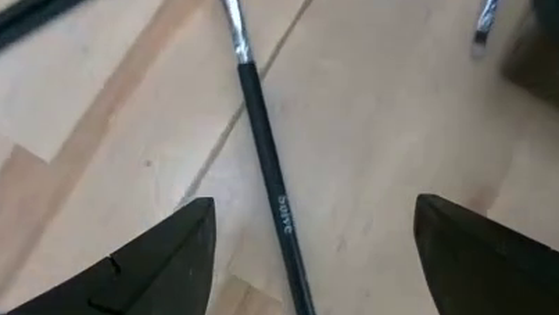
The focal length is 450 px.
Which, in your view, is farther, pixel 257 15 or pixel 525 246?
pixel 257 15

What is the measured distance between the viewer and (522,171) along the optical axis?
0.482 feet

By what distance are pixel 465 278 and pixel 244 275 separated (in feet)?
0.24

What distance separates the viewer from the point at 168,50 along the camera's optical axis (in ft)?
0.51

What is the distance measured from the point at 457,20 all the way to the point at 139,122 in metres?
0.12

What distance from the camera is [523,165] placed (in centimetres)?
14.7

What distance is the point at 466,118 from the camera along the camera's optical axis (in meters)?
0.15

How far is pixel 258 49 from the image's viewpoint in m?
0.15

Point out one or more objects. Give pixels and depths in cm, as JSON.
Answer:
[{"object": "black paintbrush", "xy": [267, 165], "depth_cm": 14.4}]

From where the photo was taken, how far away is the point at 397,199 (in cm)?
14.5

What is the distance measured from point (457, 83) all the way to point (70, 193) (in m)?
0.13

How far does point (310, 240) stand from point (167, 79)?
72 mm

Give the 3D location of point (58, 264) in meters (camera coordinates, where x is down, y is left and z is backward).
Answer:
(0.033, 0.069, -0.141)

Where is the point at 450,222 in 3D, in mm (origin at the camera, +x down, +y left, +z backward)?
(13, -34, -89)

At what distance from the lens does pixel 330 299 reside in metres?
0.14

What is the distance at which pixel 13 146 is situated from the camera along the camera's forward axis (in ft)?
0.49
